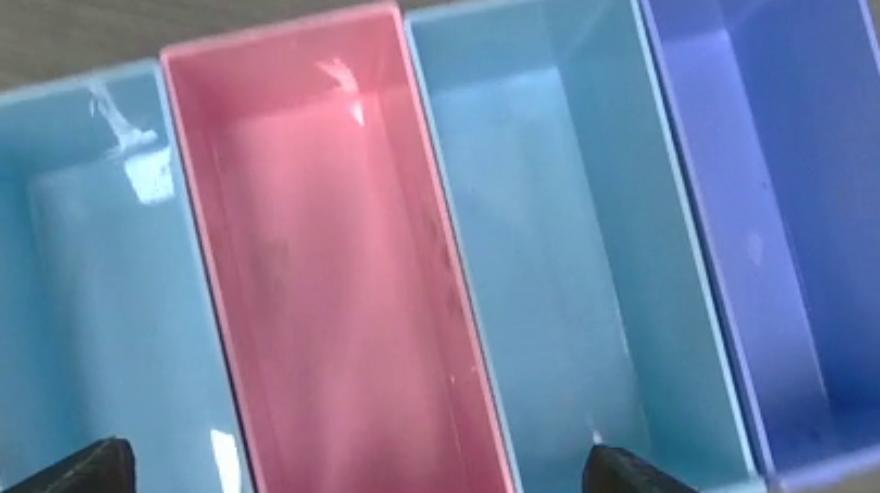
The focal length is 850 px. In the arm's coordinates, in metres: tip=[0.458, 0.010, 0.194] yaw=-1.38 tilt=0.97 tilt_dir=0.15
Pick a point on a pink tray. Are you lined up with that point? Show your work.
Pink tray: pixel (379, 457)
Spot straight below the gripper: (332, 450)
Error right in the image ≈ 0.018 m
Error up in the image ≈ -0.002 m
Image right, in the arm's axes = (cos(yaw), sin(yaw)) = (cos(-1.38), sin(-1.38)) = (0.190, -0.982)
Image up, in the arm's axes = (-sin(yaw), cos(yaw)) = (0.982, 0.190)
Move = error right × image right + error up × image up = 0.018 × (0.190, -0.982) + (-0.002) × (0.982, 0.190) = (0.001, -0.018) m
New position = tip + move = (0.458, 0.010) + (0.001, -0.018) = (0.459, -0.008) m
Distance to move = √(0.001² + (-0.018)²) = 0.018 m
Lined up (within 0.02 m)? 0.018 < 0.02, so yes
